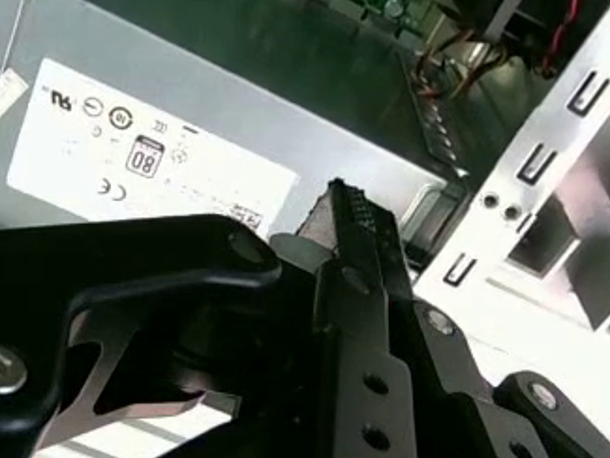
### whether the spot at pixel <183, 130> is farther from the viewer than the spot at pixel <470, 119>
nope

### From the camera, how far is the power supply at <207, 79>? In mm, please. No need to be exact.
approx. 207 mm

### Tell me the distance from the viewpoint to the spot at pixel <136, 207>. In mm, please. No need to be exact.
approx. 225 mm

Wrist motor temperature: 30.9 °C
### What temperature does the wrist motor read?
30.9 °C

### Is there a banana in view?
No, there is no banana in view.

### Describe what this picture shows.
A black robot gripper reaches over a grey metal power supply with a white label, with a green circuit board and some wires behind it.

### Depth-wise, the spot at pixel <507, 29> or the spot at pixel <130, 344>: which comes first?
the spot at pixel <130, 344>

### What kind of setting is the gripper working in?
It is working inside an open computer case.

